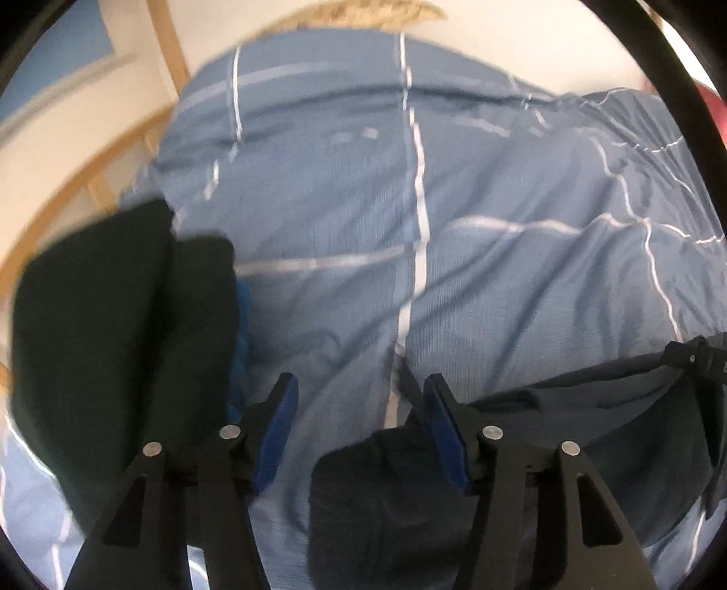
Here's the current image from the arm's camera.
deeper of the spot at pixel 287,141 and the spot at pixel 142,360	the spot at pixel 287,141
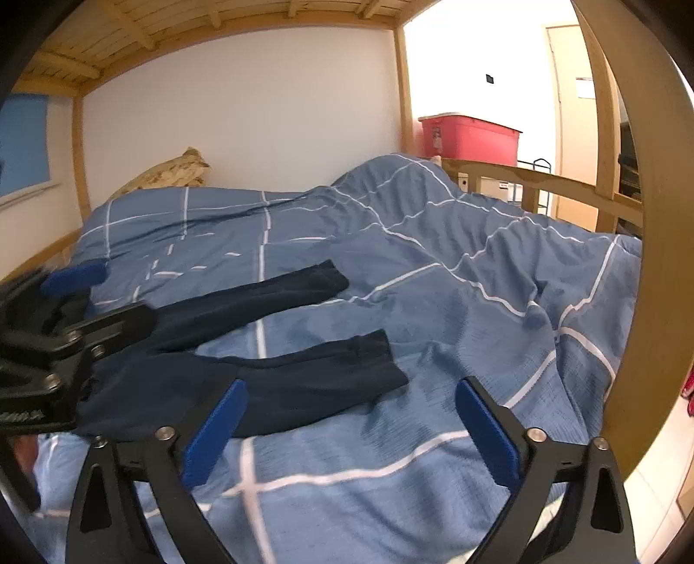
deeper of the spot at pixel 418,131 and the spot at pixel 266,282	the spot at pixel 418,131
